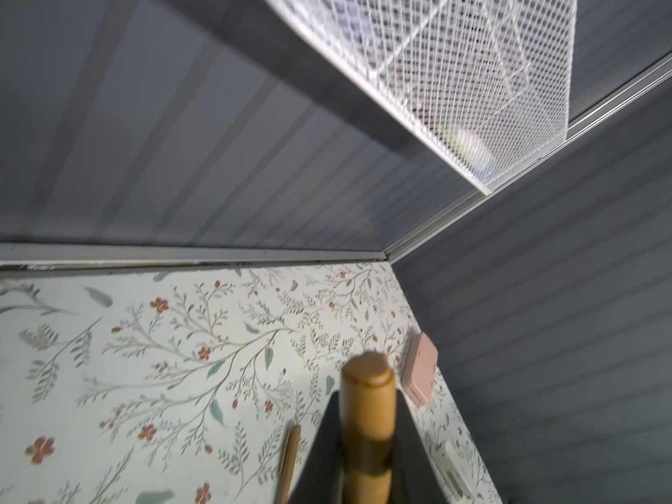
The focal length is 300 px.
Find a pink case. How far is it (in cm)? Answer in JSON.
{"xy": [419, 373], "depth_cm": 64.2}
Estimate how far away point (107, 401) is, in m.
0.282
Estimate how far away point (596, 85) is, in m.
0.598
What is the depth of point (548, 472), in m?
0.691
